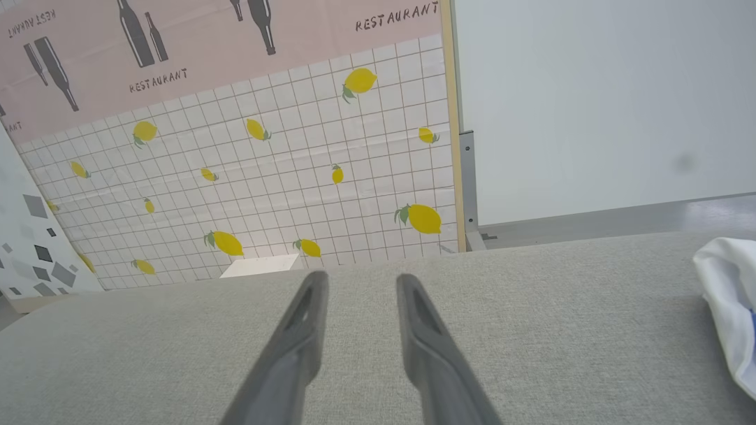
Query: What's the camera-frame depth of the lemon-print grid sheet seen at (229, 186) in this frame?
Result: 91.7 cm
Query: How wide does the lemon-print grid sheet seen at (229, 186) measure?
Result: 45.1 cm
